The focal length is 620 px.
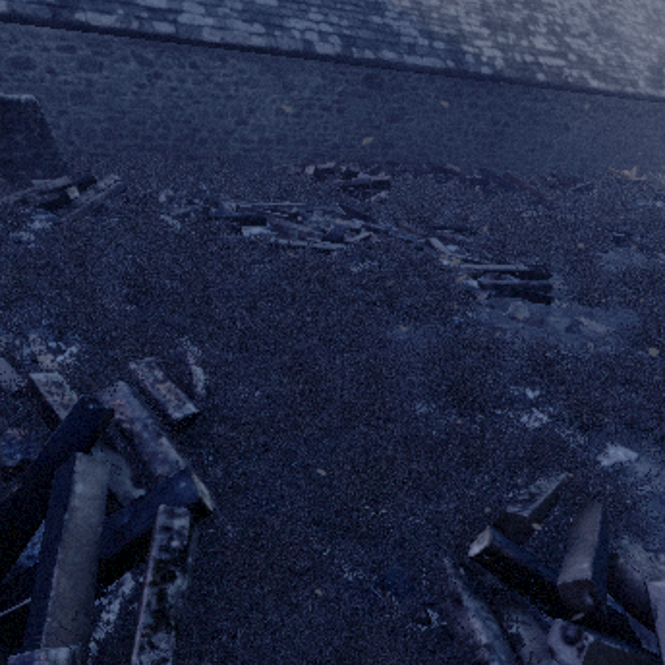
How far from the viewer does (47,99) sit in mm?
12763

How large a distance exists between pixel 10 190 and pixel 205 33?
5867 millimetres

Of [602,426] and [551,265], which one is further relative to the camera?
[551,265]

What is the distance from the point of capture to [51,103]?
12.8 m

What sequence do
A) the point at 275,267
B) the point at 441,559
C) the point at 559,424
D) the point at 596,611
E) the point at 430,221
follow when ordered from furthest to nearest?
1. the point at 430,221
2. the point at 275,267
3. the point at 559,424
4. the point at 441,559
5. the point at 596,611

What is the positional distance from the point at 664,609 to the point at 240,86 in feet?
45.2

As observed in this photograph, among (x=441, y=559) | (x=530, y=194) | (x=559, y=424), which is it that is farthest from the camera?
(x=530, y=194)

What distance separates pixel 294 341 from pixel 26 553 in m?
3.17

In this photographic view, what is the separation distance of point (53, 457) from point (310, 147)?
13.3 m

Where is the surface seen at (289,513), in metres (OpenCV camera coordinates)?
(-0.27, 1.11, 3.70)

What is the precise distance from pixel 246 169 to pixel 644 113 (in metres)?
14.0

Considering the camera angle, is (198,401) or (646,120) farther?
(646,120)

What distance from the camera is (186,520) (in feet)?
9.99

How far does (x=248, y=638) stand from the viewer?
2.94 m

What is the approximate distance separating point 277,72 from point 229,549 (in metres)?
13.5

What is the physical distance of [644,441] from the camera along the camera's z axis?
544 centimetres

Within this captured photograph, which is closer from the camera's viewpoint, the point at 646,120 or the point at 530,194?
the point at 530,194

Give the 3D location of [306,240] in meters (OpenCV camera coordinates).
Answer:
(-0.41, -1.42, 9.95)

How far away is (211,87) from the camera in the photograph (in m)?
14.1

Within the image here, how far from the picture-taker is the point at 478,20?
17.8 meters

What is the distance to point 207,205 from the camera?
11419mm

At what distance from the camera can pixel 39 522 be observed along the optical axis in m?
3.46

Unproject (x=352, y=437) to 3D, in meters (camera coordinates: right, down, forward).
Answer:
(0.14, 0.72, 4.15)
